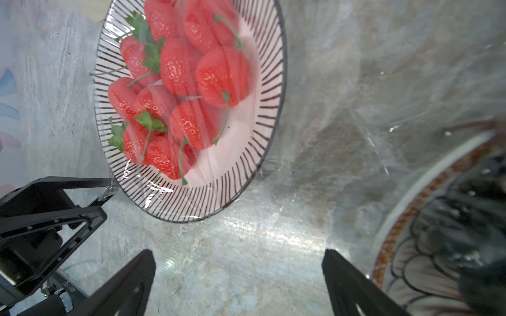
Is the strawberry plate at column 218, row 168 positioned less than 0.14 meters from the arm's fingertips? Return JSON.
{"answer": true}
